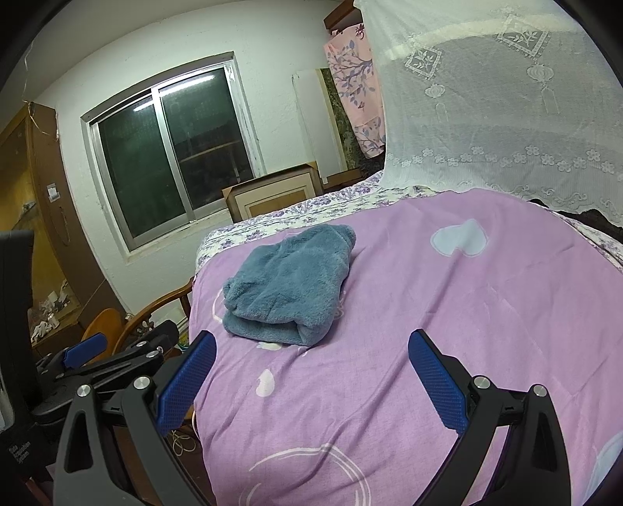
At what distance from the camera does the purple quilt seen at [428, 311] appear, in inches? Around 13 in.
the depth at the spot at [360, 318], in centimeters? Around 36 cm.
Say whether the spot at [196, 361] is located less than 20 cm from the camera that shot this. Yes.
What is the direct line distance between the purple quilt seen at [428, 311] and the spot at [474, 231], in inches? Around 11 in.
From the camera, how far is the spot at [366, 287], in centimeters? Around 42 cm.
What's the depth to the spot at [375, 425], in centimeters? Around 20 cm.
